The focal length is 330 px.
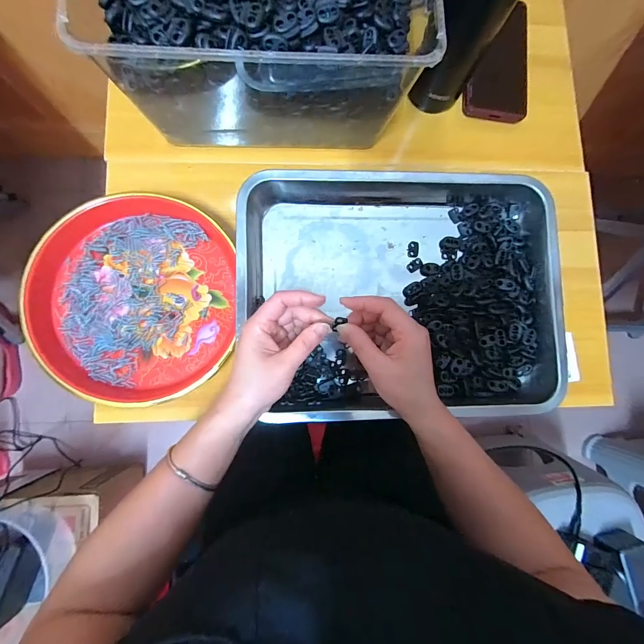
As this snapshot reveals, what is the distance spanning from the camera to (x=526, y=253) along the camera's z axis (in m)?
0.397

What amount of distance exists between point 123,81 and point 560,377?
0.541 meters

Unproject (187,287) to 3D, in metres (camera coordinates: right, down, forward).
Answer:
(-0.153, -0.039, 0.375)

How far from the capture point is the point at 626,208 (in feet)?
3.283

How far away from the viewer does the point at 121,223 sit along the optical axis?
0.375 m

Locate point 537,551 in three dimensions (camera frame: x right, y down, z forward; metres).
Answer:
(0.204, 0.218, 0.313)

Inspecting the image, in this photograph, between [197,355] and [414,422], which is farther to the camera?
[197,355]

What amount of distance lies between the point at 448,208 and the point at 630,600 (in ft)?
2.453

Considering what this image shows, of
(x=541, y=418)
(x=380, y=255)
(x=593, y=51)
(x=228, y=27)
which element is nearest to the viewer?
(x=228, y=27)

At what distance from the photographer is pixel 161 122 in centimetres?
35.3

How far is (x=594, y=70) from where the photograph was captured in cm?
68.8

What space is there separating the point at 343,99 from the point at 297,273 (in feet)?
0.592

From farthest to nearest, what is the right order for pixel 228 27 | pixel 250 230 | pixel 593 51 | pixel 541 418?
pixel 541 418 → pixel 593 51 → pixel 250 230 → pixel 228 27

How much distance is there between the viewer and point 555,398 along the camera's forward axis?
1.210 ft

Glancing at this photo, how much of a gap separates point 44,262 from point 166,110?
0.204m

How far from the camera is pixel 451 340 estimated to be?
370 millimetres

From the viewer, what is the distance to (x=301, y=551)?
46.5cm

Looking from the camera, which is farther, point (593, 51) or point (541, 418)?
point (541, 418)

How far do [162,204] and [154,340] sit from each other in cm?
15.7

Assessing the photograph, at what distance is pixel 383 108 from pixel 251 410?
0.330 metres

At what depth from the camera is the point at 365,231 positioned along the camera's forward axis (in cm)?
40.0

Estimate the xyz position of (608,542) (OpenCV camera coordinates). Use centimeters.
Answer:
(51.9, 40.0, 59.7)

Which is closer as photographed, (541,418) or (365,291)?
(365,291)
